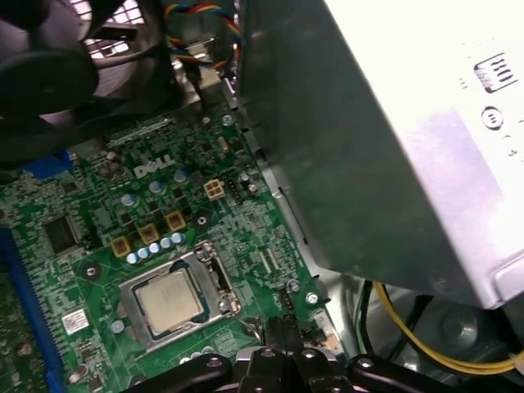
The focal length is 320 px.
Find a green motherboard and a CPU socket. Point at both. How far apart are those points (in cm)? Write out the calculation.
Green motherboard: at (117, 233), depth ≈ 20.7 cm
CPU socket: at (181, 296), depth ≈ 19.9 cm
Offset in the image plane ≈ 5.7 cm
Depth offset = 20.7 - 19.9 = 0.8 cm
Total distance = sqrt(offset in the image plane^2 + depth offset^2) = sqrt(5.7^2 + 0.8^2) = 5.8 cm
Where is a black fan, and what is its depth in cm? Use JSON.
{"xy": [62, 96], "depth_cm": 12.5}
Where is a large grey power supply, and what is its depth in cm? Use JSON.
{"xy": [382, 106], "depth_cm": 8.2}
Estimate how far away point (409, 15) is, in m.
0.085
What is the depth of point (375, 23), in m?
0.084
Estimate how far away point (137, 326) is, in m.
0.197
